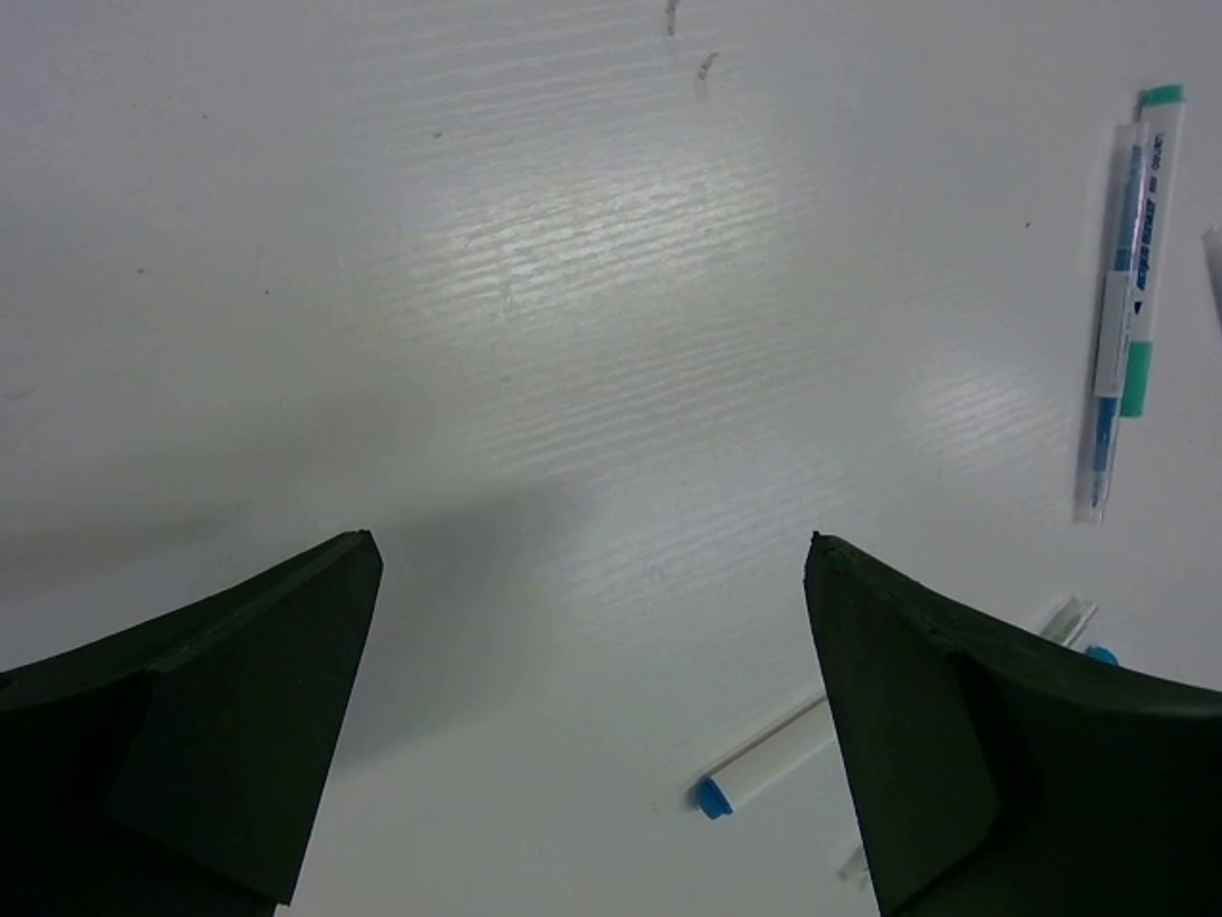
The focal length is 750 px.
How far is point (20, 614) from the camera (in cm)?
16.1
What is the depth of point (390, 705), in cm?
20.0
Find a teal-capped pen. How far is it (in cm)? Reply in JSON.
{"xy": [1148, 249], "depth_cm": 28.3}
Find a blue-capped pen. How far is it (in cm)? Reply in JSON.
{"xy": [774, 755], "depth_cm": 25.7}
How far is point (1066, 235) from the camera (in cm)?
27.3
